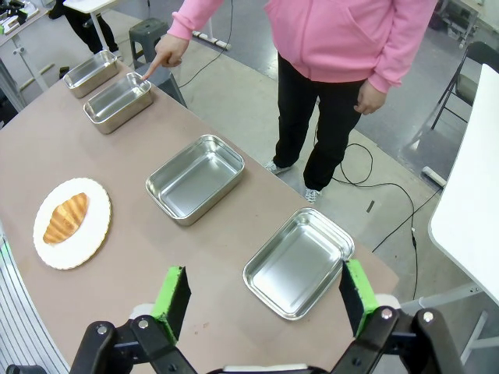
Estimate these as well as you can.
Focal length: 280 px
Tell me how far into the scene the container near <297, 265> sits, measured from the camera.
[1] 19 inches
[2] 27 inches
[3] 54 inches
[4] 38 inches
1
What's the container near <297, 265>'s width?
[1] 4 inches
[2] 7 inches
2
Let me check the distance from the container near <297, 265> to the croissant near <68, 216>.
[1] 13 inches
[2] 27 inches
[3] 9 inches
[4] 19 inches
4
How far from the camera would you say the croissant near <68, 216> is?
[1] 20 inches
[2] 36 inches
1
